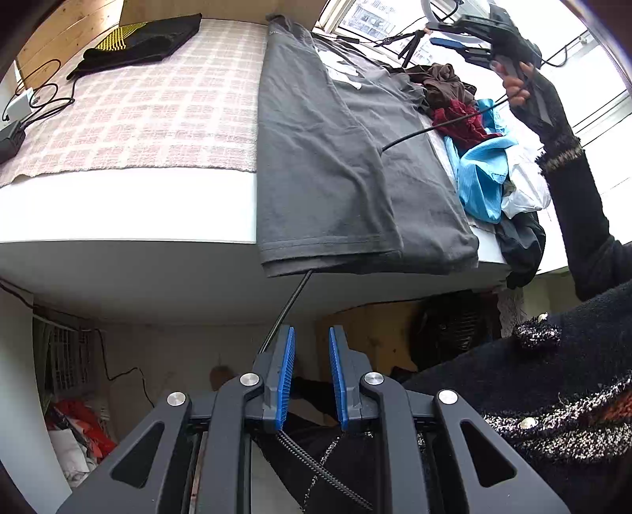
Relative to the camera, the dark grey T-shirt at 336,158 sits at a depth of 0.255 m.
Relative to the camera, the point at 354,344 sits at a depth of 0.713 m.
In the comparison between the point at 395,198 and the point at 174,375, the closer to the camera is the point at 395,198.
The point at 365,417 and the point at 119,358 differ in depth, and the closer of them is the point at 365,417.
The distance between the lens and the point at 348,210 is 0.240 m.
Looking through the camera, the point at 210,179 is about 0.213 m away.
